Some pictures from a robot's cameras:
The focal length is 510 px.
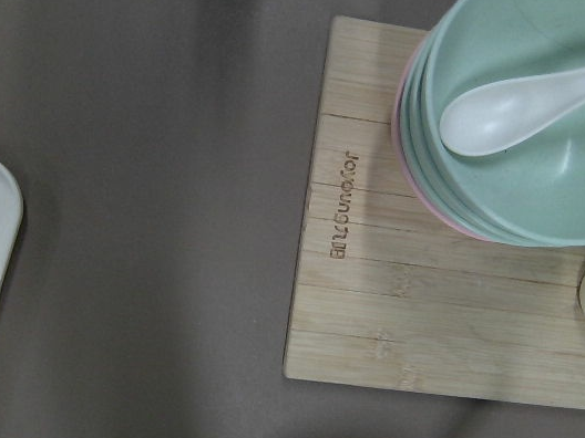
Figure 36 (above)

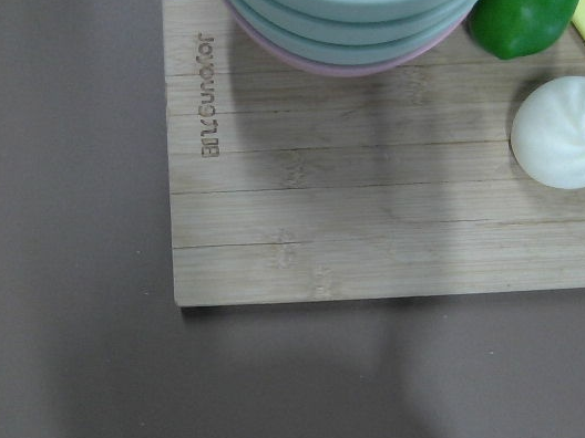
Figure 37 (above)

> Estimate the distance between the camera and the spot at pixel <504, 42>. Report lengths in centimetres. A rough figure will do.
~26 centimeters
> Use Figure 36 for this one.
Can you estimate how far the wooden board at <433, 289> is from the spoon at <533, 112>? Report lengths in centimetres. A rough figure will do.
~14 centimeters
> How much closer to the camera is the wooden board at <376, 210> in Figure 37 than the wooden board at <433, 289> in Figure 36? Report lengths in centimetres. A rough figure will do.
5 centimeters
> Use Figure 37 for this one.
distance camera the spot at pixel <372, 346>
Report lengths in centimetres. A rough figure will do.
~30 centimeters
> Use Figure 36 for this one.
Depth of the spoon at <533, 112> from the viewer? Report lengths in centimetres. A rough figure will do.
~25 centimeters
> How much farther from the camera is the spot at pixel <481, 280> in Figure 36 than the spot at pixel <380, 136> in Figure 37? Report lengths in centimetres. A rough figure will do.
5 centimeters
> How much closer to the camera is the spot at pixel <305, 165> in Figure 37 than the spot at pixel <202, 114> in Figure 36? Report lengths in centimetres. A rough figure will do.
5 centimeters
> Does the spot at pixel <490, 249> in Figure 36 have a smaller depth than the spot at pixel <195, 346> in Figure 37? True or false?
false
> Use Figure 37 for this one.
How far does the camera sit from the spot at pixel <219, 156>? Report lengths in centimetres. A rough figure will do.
~29 centimeters
